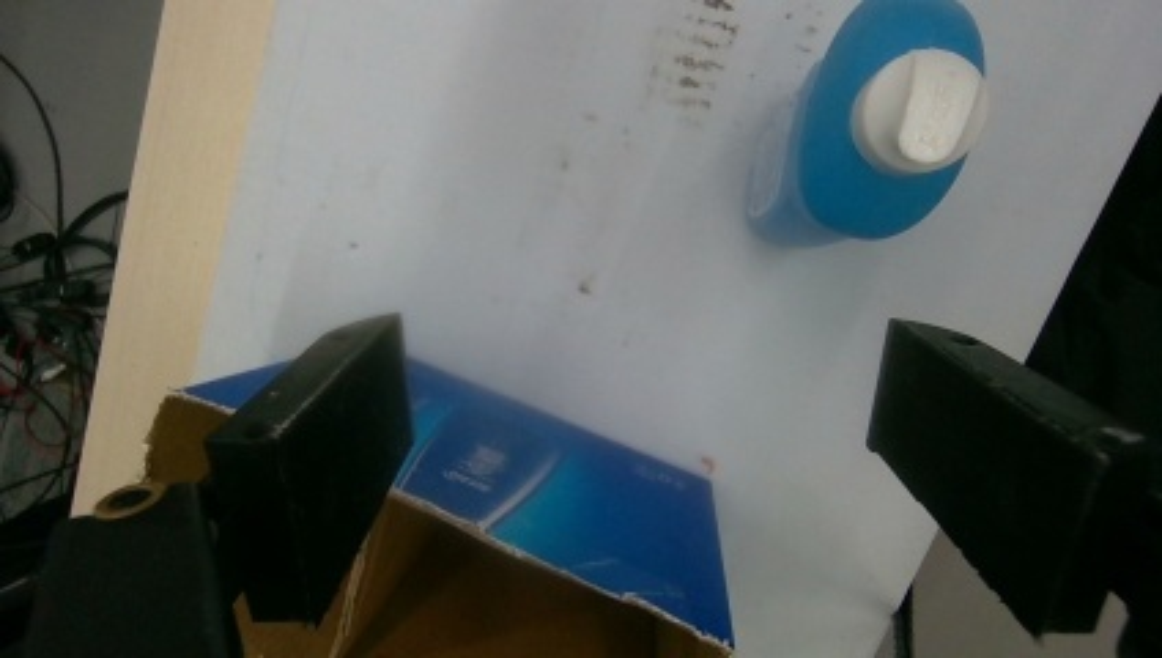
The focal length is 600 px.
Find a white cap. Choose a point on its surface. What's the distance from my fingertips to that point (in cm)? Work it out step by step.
Where the fingertips would meet: pixel (632, 368), depth ≈ 11.4 cm
White cap: pixel (922, 102), depth ≈ 15.6 cm
Ahead = object depth − fingertip depth = 15.6 − 11.4 = 4.2 cm
Right of the fingertips ≈ 8.0 cm
Down from the fingertips ≈ -6.7 cm
Total distance = √(ahead² + right² + down²) = √(4.2² + 8.0² + (-6.7)²) = 11.2 cm
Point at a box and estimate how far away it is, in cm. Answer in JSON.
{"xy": [544, 555], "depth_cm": 23.2}
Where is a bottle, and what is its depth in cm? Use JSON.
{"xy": [861, 154], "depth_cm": 17.5}
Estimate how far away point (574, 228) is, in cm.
36.8
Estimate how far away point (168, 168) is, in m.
0.421
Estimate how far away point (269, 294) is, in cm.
40.4
